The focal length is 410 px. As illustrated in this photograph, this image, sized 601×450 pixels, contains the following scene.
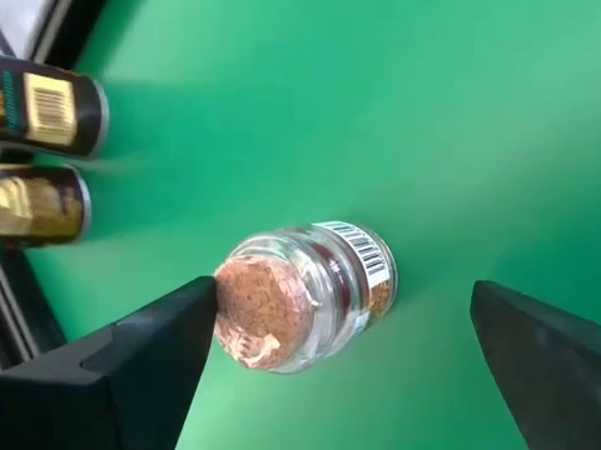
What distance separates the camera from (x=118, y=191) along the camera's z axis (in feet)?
0.677

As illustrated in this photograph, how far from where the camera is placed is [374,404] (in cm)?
14.6

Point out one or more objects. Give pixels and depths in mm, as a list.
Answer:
- cork-coloured lid (301, 298): 100 mm

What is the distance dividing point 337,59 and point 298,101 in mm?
20

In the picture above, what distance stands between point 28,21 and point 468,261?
10.51 inches

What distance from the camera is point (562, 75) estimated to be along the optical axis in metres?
0.110

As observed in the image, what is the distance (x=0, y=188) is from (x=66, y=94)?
57mm

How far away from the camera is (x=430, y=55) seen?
0.416ft

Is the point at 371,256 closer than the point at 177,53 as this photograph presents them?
Yes

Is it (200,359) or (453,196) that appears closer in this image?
(200,359)

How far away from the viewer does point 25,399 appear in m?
0.045

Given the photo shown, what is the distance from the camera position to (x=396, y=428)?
0.143m

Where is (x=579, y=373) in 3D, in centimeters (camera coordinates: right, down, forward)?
(4.7, 2.5, 6.7)

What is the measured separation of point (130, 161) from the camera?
20.0cm

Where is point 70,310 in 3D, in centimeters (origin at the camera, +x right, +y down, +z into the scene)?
(-13.7, 5.1, 23.9)

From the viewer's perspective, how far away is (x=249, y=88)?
0.529 ft

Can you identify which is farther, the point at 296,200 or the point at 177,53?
the point at 177,53

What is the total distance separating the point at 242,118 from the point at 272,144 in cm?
1.8
